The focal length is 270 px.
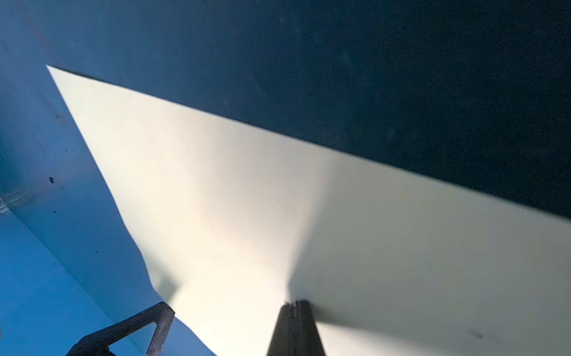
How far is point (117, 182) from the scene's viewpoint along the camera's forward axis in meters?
0.130

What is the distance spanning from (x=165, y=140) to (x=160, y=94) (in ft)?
0.052

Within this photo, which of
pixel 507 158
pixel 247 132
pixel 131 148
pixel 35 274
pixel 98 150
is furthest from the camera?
pixel 35 274

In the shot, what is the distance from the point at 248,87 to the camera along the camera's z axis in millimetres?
56

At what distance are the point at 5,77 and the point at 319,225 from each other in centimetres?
19.2

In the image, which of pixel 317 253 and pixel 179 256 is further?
pixel 179 256

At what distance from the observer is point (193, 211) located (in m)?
0.101

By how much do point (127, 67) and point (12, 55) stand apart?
0.099 meters

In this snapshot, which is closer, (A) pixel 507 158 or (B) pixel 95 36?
(A) pixel 507 158

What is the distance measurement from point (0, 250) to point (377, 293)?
0.957 m

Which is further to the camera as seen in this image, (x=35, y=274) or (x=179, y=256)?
(x=35, y=274)

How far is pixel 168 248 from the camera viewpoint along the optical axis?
140 millimetres

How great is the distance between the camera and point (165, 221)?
0.121m

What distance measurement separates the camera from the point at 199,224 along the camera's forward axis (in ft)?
0.342

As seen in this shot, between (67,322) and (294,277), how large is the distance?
0.872 m

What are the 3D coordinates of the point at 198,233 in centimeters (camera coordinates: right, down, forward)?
(-3.5, 2.1, 10.9)

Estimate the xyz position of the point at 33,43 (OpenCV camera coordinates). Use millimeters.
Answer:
(-100, -50, 106)

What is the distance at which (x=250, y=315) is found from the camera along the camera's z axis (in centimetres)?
12.6

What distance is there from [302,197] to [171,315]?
192 millimetres

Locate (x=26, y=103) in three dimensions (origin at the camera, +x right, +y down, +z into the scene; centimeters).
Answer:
(-14.6, -3.9, 15.1)

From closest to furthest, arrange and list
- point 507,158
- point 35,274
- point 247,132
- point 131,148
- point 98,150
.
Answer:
point 507,158
point 247,132
point 131,148
point 98,150
point 35,274

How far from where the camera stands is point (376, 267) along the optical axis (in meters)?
0.064

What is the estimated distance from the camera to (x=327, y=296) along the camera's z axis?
0.082 m
